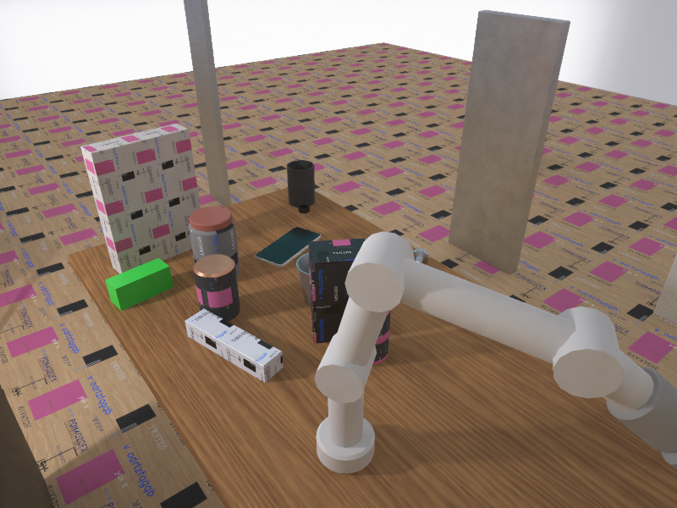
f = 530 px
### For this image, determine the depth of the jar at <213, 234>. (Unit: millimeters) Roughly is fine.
1009 millimetres from the camera.

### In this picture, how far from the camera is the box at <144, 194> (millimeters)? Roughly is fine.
Approximately 1062 millimetres.

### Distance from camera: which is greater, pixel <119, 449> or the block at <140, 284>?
Pixel <119, 449>, it's more distant.

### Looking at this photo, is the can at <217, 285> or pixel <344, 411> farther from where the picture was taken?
The can at <217, 285> sits farther back.

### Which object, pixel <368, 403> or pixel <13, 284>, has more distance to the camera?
Pixel <13, 284> is the more distant one.

